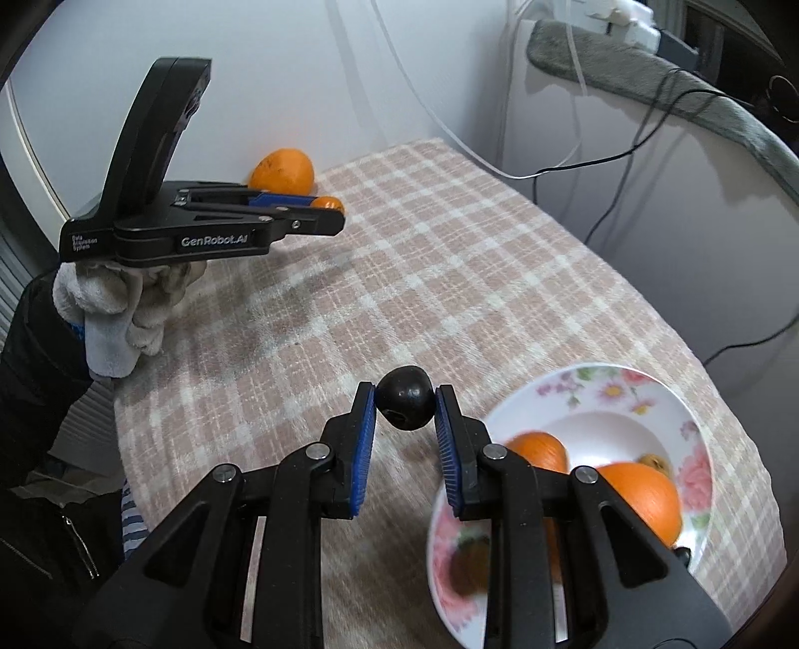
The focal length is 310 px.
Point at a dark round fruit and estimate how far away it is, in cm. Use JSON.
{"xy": [403, 397], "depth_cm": 10.8}
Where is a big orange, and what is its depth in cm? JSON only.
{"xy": [287, 169], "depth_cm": 26.8}
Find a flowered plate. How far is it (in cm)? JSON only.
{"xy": [608, 413], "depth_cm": 14.2}
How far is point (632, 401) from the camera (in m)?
0.14
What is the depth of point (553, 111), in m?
0.33
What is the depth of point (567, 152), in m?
0.35
